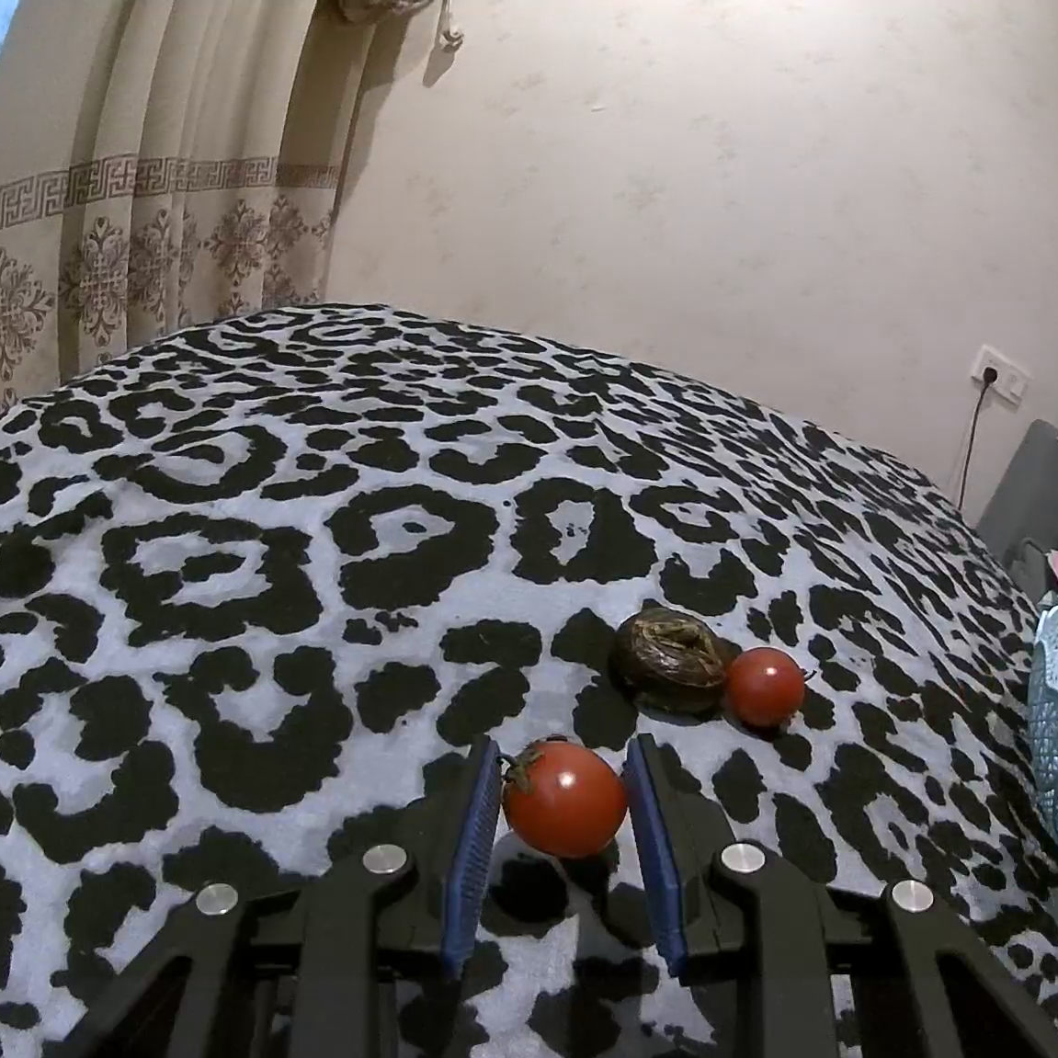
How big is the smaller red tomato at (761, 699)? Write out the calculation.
Actual size ≈ 3.0 cm
Endpoints: (755, 731), (772, 648)
Apparent size = √((772 - 755)² + (731 - 648)²) = 85 px
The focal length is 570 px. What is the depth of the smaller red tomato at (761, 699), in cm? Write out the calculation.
Distance from the camera = focal length × actual size / apparent size = 570 × 3.0 / 85 = 20.1 cm
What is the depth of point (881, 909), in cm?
6.1
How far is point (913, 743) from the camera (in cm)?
20.7
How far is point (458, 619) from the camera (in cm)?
19.8
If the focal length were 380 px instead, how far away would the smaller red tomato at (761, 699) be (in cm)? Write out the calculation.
Distance from the camera = focal length × actual size / apparent size = 380 × 3.0 / 85 = 13.4 cm
